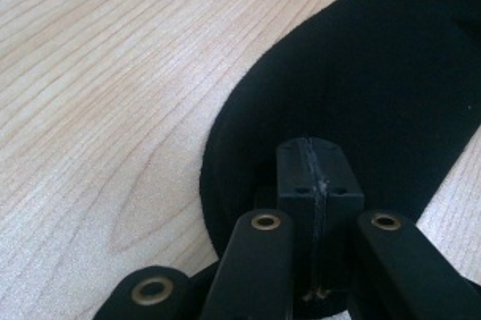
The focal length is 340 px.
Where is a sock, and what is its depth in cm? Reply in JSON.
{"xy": [383, 80], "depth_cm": 14.0}
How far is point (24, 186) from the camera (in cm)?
10.2
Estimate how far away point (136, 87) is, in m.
0.123
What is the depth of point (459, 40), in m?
0.154
